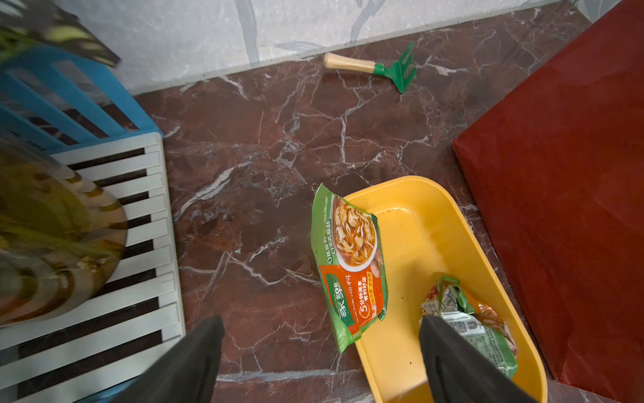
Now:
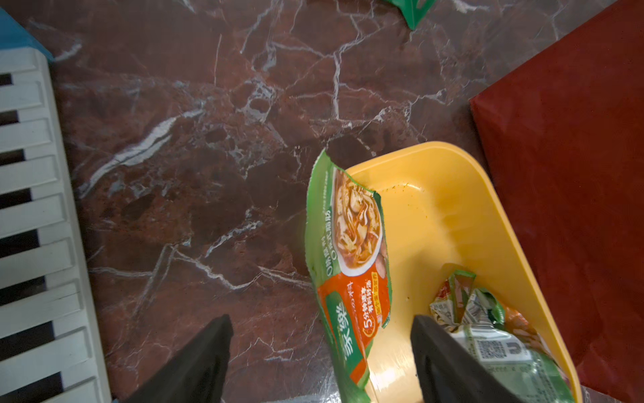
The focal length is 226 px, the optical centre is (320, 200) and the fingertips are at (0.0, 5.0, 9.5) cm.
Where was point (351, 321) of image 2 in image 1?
[347, 299]
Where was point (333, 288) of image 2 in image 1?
[332, 272]
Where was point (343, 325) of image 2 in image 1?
[339, 296]
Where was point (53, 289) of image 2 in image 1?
[160, 276]
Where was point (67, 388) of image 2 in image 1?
[164, 340]
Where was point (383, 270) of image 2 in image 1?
[378, 272]
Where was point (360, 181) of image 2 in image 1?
[358, 206]
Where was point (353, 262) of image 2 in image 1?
[350, 261]
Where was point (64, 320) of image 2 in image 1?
[165, 296]
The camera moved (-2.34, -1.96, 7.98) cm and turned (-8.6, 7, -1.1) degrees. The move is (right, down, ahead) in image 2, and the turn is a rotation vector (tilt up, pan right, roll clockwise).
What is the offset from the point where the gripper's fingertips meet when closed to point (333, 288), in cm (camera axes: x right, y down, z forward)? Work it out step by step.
Same point in image 1: (332, 272)
Lens distortion: small
Corrected for the turn = (332, 272) rotated by (8.6, -7, 1.1) degrees = (303, 236)
Disparity in y = 236 − 288 = -52 px
Pixels from centre = 236 − 200 = 36 px
Depth = (focal length × move down − pixels from centre × move ahead) / disparity = (226 × (-1.96) − 36 × 7.98) / (-52) = (-442.96 − 287.28) / (-52) = -730.24 / (-52) = 14.0 cm
Right of the camera ≈ 0.8 cm
Down from the camera ≈ 5.1 cm
From the fingertips = (right, down, depth) − fingertips = (0.8, 5.1, 14.0) − (0.0, 5.0, 9.5) = (0.8, 0.1, 4.5) cm
Between the fingers? no
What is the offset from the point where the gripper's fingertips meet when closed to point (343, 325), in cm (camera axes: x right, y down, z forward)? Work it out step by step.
Same point in image 1: (339, 296)
Lens distortion: small
Corrected for the turn = (339, 296) rotated by (8.6, -7, 1.1) degrees = (310, 258)
Disparity in y = 258 − 325 = -67 px
Pixels from centre = 258 − 200 = 58 px
Depth = (focal length × move down − pixels from centre × move ahead) / disparity = (226 × (-1.96) − 58 × 7.98) / (-67) = (-442.96 − 462.84) / (-67) = -905.8 / (-67) = 13.5 cm
Right of the camera ≈ 1.4 cm
Down from the camera ≈ 7.0 cm
From the fingertips = (right, down, depth) − fingertips = (1.4, 7.0, 13.5) − (0.0, 5.0, 9.5) = (1.4, 2.0, 4.0) cm
Between the fingers? no
